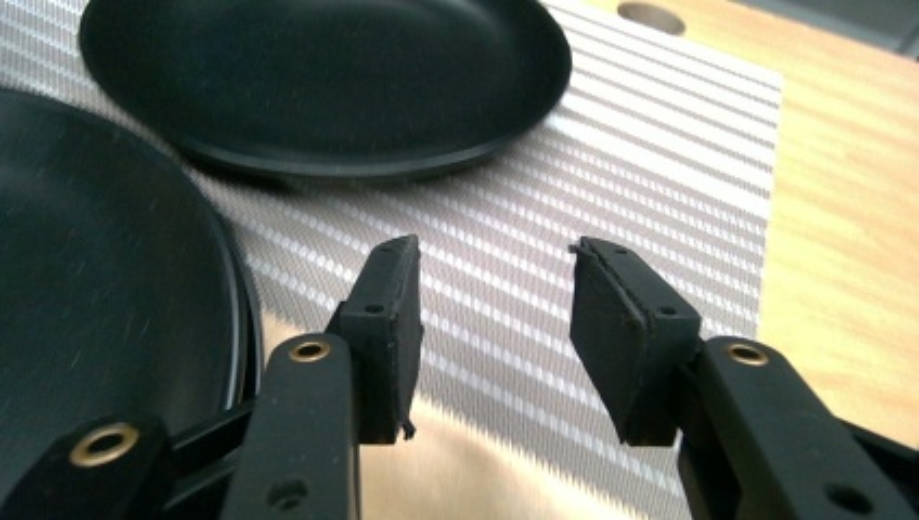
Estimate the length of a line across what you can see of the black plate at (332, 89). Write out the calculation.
Real size ≈ 17.5 cm
Edge pixels: (102, 88), (564, 88)
Size in pixels = 564 − 102 = 462 px
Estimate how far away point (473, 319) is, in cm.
15.9
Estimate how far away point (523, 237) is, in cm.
18.4
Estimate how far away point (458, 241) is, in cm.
17.9
